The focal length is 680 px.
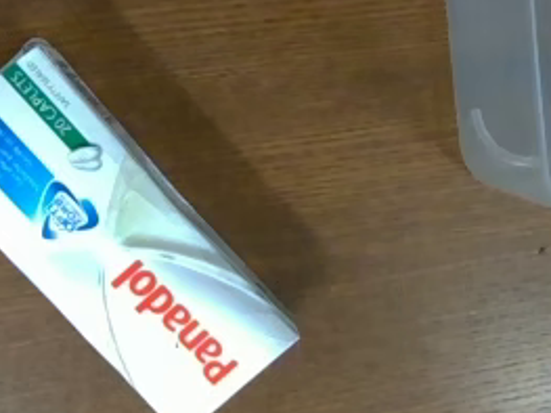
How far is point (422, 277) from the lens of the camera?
0.247 metres

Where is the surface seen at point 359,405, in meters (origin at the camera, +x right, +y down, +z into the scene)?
(0.031, 0.073, 0.250)

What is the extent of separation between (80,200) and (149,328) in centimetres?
4.4

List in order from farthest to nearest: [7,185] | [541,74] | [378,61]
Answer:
[378,61], [7,185], [541,74]

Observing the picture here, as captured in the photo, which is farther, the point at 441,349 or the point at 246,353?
the point at 441,349

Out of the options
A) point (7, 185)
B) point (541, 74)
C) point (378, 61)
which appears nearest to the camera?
point (541, 74)

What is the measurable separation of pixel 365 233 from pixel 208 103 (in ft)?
0.234

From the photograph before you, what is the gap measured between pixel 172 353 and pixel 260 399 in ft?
0.164

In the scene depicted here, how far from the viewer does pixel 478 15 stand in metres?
0.237

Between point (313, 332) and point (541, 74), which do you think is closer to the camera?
point (541, 74)

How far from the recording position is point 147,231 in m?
0.204

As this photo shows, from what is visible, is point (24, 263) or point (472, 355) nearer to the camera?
point (24, 263)

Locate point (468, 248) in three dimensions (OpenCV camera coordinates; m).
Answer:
(0.070, 0.015, 0.248)

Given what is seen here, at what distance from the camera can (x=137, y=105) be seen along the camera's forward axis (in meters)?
0.227

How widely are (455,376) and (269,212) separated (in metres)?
0.093

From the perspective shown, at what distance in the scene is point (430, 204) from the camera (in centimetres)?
24.4

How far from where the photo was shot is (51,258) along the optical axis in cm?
20.2

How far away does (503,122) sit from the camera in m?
0.242

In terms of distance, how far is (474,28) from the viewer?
237mm

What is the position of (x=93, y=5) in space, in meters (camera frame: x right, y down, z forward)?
(-0.060, -0.066, 0.222)

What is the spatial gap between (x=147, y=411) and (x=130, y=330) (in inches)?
1.89

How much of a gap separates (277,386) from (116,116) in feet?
0.363

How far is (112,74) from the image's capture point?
0.225m
